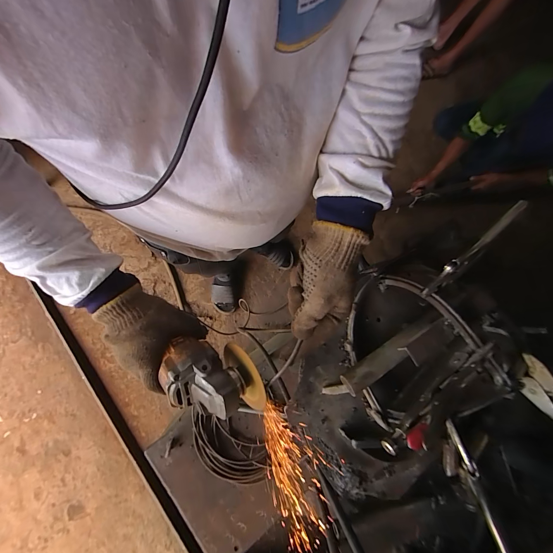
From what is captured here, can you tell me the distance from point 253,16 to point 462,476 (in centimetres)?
60.7

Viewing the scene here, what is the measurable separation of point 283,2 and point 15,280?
143.0 centimetres

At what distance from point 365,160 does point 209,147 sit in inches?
6.07

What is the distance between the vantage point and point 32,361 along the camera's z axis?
1.07m

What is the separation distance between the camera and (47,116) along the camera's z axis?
16.0cm

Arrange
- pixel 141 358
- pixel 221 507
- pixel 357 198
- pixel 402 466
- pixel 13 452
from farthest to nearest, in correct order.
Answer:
pixel 13 452 > pixel 221 507 > pixel 402 466 > pixel 141 358 > pixel 357 198

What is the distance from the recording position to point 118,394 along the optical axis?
1.07 metres

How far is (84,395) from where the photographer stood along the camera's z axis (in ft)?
3.47

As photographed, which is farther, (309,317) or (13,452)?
(13,452)

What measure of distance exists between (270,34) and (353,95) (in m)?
0.12

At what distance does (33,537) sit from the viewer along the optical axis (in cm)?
98.5

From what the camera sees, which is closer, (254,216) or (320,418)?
(254,216)

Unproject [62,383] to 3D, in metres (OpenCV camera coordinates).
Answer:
(-0.845, 0.423, 1.062)

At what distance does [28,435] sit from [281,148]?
1.44 m

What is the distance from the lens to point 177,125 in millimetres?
218

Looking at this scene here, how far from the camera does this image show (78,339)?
1.08 metres

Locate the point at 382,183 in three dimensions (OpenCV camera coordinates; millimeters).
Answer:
(110, -96, 279)

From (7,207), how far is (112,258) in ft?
0.35

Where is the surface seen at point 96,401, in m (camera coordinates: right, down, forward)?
(-0.704, 0.487, 1.053)

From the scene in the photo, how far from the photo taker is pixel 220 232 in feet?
1.07

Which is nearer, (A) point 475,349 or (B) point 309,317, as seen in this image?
(B) point 309,317

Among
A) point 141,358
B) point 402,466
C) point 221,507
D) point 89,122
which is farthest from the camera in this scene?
point 221,507

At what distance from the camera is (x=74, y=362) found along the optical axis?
3.509ft
